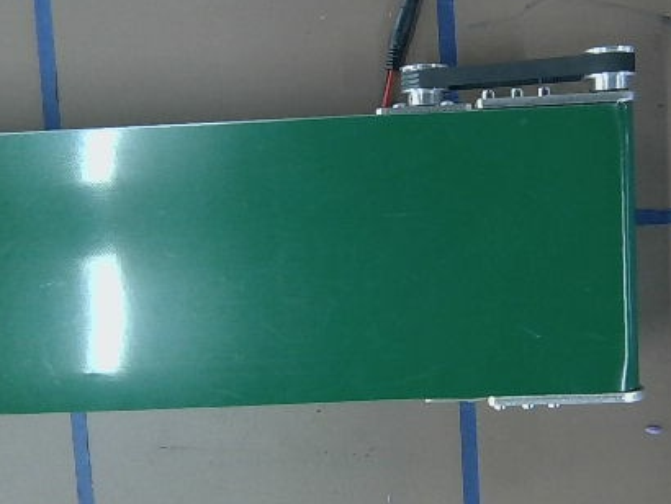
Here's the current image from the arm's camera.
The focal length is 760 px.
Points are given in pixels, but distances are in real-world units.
- what is distance between point 585,7 and point 144,261
- Approx. 289 mm.
- Between point 189,305 and point 472,467, how far is it?
- Approx. 201 mm.
- Checking: how far is point 398,231 from point 148,234?
- Approx. 133 mm.
- Estimate depth: point 148,234.
- Approx. 412 mm.
- Looking at this photo, what's the depth of point 398,231?
- Approx. 393 mm.
- Camera distance of point 144,261?
- Approx. 414 mm.
